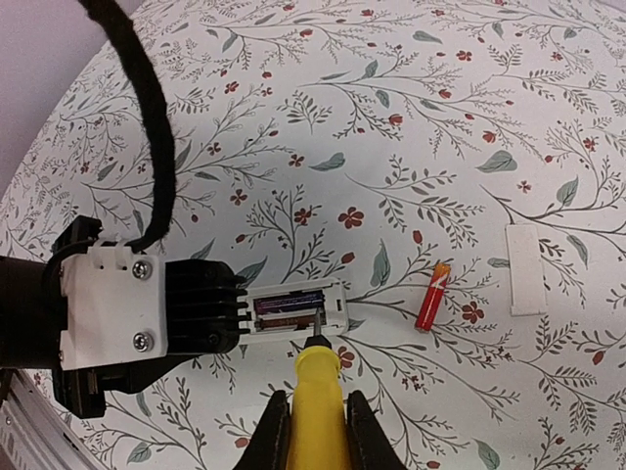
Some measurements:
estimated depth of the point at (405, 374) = 188 millimetres.
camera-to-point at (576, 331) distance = 167 millimetres.
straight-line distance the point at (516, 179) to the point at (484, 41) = 165 millimetres.
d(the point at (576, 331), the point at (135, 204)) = 378 millimetres.
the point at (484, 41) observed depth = 269 millimetres.
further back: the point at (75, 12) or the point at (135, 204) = The point at (75, 12).
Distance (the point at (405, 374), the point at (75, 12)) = 761 millimetres.
